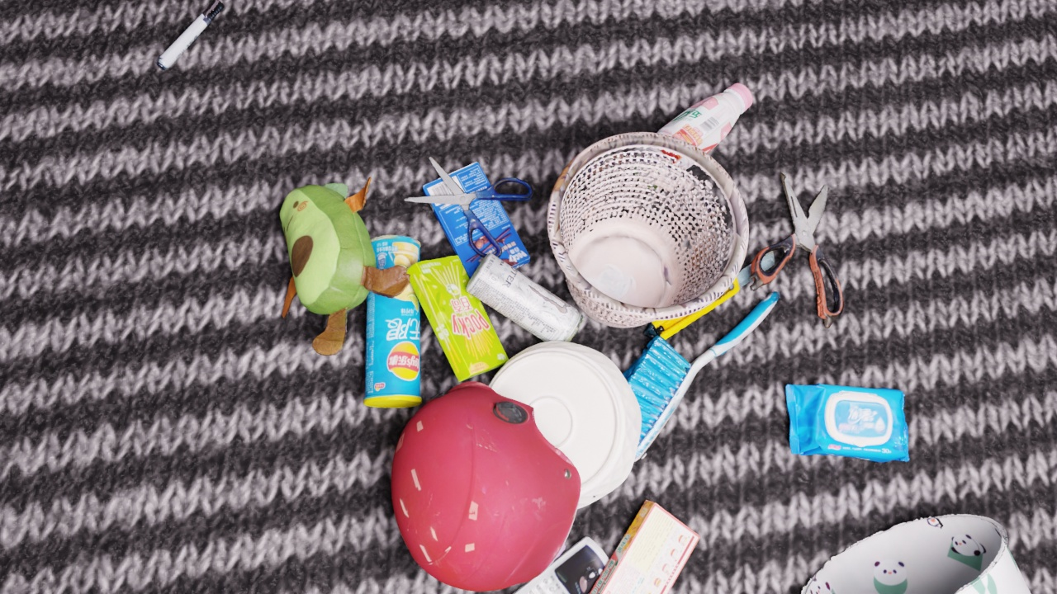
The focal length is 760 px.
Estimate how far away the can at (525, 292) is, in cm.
96.5
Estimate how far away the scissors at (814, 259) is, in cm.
102.9
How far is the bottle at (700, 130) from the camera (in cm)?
105.3
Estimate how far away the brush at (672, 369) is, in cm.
97.7
